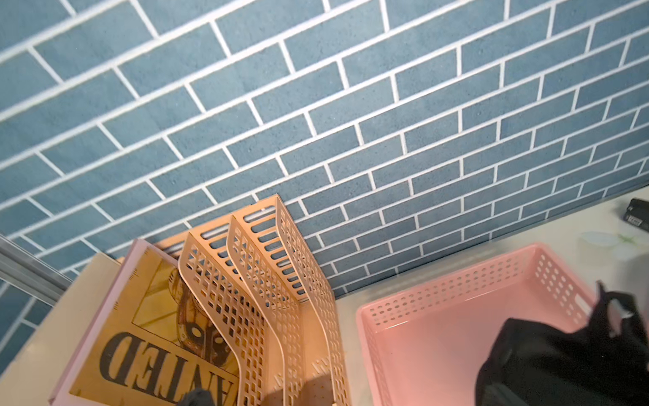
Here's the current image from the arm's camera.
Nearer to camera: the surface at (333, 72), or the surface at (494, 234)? the surface at (333, 72)
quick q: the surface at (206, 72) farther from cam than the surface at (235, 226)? no
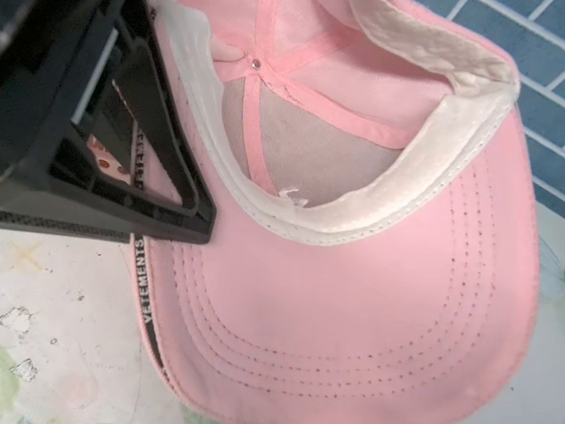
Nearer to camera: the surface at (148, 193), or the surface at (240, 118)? the surface at (148, 193)
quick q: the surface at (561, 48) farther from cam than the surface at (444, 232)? yes
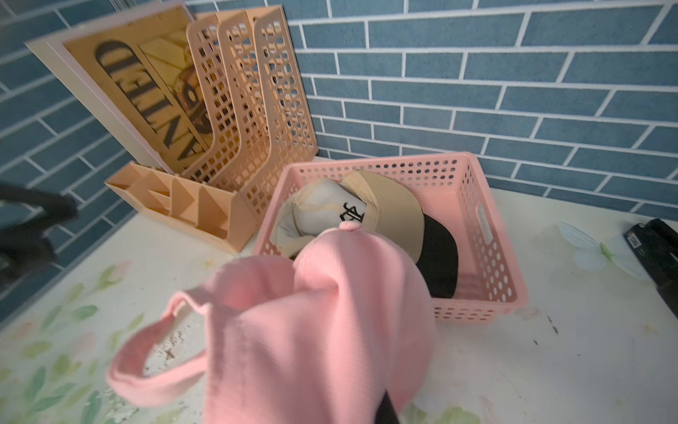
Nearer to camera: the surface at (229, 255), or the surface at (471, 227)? the surface at (471, 227)
